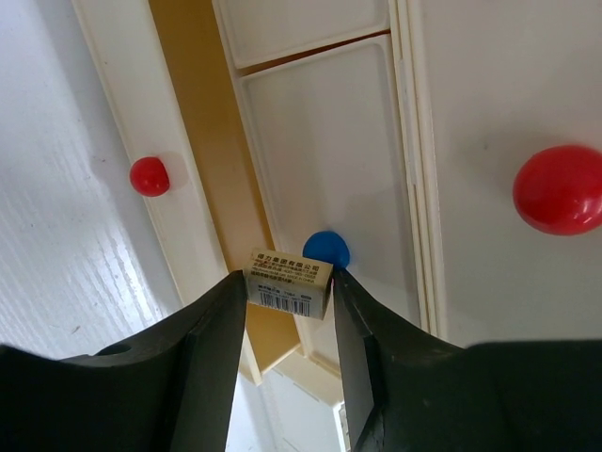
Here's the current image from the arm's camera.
If this photo were converted to a disparity image with closer points shown lighter, which would be darker, the blue knob at 326,247 or the red knob at 557,193?
Answer: The blue knob
To slide the blue knob at 326,247 away from the red knob at 557,193, which way should I push it, left or right, from the camera's view?
Answer: Left
In a left-right mirrored copy of the photo, which side of the blue knob at 326,247 is the red knob at 557,193 on, left or right?
Answer: Left
